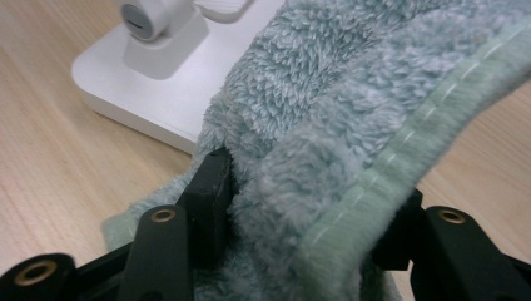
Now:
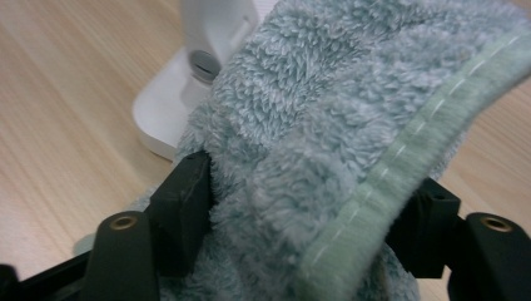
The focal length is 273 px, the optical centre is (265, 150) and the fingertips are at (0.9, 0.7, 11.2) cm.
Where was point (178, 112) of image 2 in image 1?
[120, 72]
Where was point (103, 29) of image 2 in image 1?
out of view
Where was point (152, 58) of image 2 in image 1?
[100, 19]
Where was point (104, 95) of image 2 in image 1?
[54, 60]
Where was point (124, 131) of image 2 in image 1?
[71, 92]
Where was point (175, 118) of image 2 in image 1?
[121, 79]
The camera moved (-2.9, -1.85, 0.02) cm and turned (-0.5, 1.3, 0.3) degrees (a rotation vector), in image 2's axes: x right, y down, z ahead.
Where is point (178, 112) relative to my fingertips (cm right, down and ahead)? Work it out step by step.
Match in image 1: (120, 72)
Lens distortion: small
Without the rotation = (120, 72) rotated by (0.5, -1.3, -0.3) degrees = (111, 69)
Disparity in x = 111 - 178 = -67 px
Pixels from centre = 111 - 265 = -154 px
Depth = (focal length * move right - pixels from centre * move ahead) / disparity = (273 * (-2.9) - (-154) * 0.02) / (-67) = (-791.7 - (-3.08)) / (-67) = -788.62 / (-67) = 11.8 cm
Right of the camera = (x - centre x) * depth / focal length = (178 - 265) * 11.8 / 273 = -3.8 cm
Down from the camera = (y - centre y) * depth / focal length = (112 - 150) * 11.8 / 273 = -1.6 cm
Offset = (right, down, depth) - fingertips = (-3.8, -1.6, 11.8) - (0.9, 0.7, 11.2) = (-4.7, -2.3, 0.6) cm
Is that point where the fingertips would close? no
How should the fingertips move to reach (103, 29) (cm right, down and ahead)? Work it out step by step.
Match in image 1: out of view, so can't triangulate
Depth by eye ~ 15.0 cm
Right of the camera = (x - centre x) * depth / focal length = (103 - 265) * 15.0 / 273 = -8.9 cm
Down from the camera = (y - centre y) * depth / focal length = (29 - 150) * 15.0 / 273 = -6.6 cm
Offset = (right, down, depth) - fingertips = (-8.9, -6.6, 15.0) - (0.9, 0.7, 11.2) = (-9.8, -7.3, 3.8) cm
Is that point where the fingertips would close? no
